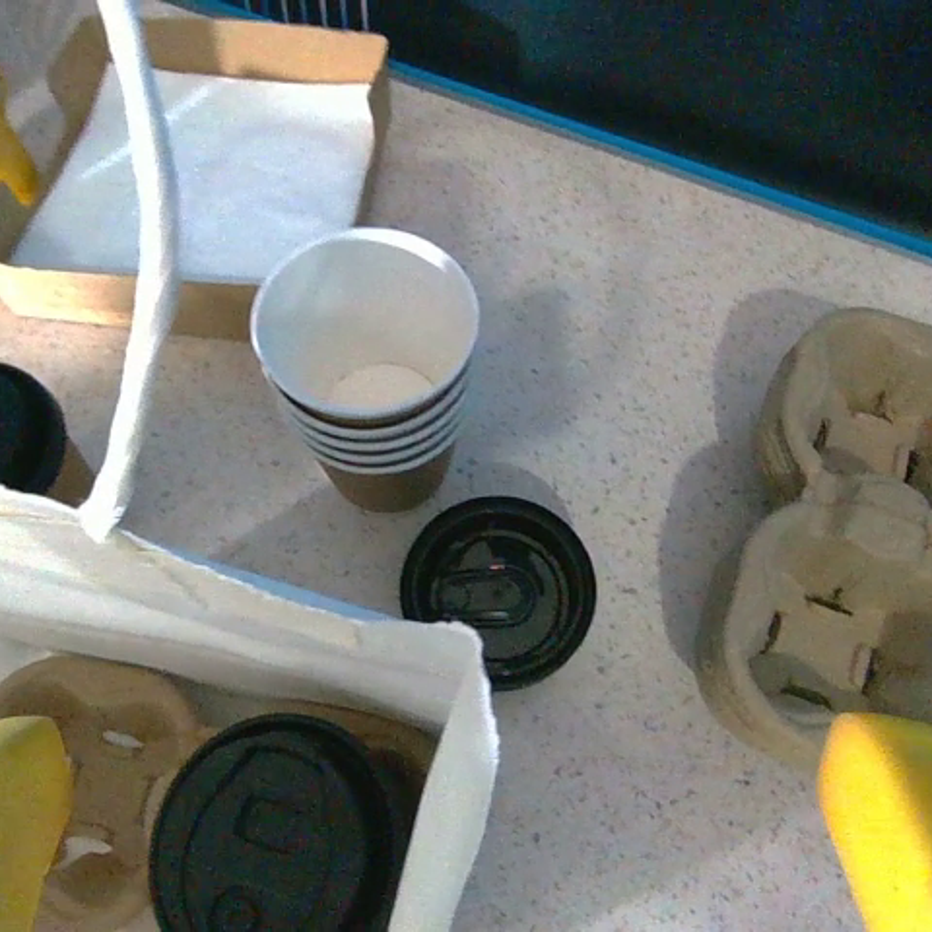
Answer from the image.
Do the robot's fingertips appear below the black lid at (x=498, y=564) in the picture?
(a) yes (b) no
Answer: (a)
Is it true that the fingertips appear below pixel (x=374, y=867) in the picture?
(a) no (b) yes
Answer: (a)
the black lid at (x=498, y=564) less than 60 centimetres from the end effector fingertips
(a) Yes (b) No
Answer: (a)
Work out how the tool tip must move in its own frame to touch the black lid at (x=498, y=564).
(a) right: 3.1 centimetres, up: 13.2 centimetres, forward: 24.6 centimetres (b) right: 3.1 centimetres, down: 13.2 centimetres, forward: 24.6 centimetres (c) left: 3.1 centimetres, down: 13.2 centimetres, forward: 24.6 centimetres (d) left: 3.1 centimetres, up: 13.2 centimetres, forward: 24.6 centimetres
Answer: (b)
